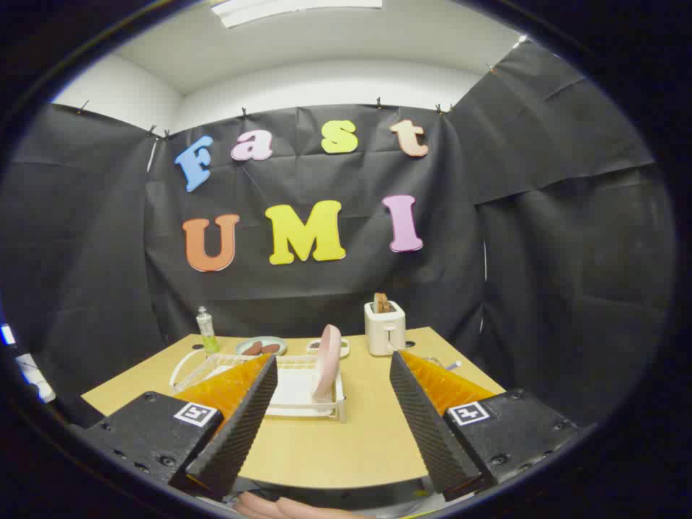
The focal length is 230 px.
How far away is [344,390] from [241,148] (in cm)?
122.2

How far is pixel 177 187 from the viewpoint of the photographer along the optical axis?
917 millimetres

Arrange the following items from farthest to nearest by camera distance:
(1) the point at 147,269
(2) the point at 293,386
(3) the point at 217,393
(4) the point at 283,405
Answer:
1. (1) the point at 147,269
2. (2) the point at 293,386
3. (4) the point at 283,405
4. (3) the point at 217,393

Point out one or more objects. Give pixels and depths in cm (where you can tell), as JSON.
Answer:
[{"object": "wooden table", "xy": [329, 447]}, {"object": "pink plate", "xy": [326, 362]}, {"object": "spoon handle", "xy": [453, 365]}, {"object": "white toaster", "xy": [384, 328], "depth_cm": 67.5}, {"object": "small bottle", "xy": [205, 330], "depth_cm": 68.3}, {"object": "white dish rack", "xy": [299, 393], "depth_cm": 46.6}]

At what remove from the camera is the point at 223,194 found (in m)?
0.94

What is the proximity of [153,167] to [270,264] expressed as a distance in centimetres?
98.3

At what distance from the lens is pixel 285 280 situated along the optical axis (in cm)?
96.3

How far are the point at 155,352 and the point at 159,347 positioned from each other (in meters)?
0.05

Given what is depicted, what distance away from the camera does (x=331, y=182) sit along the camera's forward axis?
98.9cm

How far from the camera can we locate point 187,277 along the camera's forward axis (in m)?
0.91

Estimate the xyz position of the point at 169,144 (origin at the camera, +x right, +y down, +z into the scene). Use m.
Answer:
(-1.039, -0.804, 0.895)

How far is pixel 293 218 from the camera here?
977 millimetres

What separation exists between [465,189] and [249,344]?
127.4cm

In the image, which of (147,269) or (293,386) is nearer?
(293,386)

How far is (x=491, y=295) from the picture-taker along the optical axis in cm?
95.8

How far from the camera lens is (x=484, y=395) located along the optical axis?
0.248ft

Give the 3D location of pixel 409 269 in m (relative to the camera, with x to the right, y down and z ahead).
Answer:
(0.281, 0.052, 1.011)

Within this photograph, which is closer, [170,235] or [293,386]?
[293,386]
